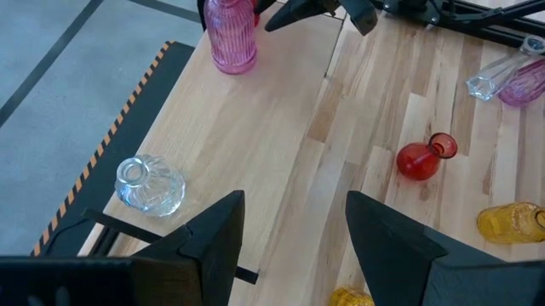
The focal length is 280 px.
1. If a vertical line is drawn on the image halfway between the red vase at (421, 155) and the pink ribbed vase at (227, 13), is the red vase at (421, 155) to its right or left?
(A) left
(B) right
(B)
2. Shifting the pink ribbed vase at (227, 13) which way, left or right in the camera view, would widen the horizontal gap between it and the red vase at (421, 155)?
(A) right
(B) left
(B)
